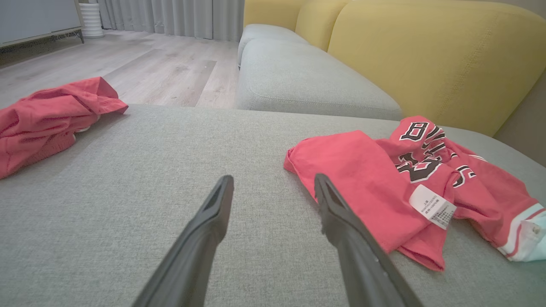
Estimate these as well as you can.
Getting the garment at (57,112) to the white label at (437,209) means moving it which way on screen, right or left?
right
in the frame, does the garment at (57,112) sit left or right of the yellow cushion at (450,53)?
left
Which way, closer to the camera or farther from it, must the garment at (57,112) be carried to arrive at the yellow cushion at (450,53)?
farther
